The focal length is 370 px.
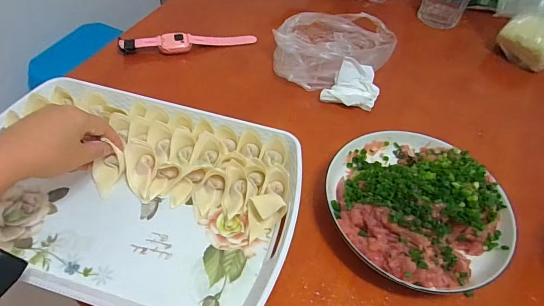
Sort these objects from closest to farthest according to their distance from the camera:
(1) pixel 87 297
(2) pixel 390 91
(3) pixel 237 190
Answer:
(1) pixel 87 297 → (3) pixel 237 190 → (2) pixel 390 91

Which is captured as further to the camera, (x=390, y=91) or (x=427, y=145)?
(x=390, y=91)

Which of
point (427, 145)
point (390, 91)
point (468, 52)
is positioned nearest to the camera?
point (427, 145)

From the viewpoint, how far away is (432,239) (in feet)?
1.189

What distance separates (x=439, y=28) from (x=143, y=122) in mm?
592

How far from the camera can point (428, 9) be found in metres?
0.717

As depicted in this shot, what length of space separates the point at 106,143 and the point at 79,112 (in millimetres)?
57

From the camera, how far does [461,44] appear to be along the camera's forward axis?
2.310 ft

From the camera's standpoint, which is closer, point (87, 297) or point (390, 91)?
point (87, 297)

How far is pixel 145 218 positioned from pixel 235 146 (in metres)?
0.135

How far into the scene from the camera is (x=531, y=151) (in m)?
0.522

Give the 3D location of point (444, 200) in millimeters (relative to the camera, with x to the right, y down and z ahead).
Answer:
(172, 48, 376)

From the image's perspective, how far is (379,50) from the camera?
61.1cm

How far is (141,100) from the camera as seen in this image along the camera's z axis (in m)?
0.458

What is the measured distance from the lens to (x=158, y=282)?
35.2 centimetres

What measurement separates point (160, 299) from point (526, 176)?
18.46 inches

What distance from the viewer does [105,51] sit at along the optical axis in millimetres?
581

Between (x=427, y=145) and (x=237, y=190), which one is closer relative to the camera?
(x=237, y=190)

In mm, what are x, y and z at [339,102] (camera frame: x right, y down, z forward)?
(97, -73, 537)

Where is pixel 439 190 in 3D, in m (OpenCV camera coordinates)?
(0.168, 0.038, 0.378)

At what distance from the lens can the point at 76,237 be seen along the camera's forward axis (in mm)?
376

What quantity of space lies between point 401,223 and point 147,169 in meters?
0.279

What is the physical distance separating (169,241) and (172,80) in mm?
275
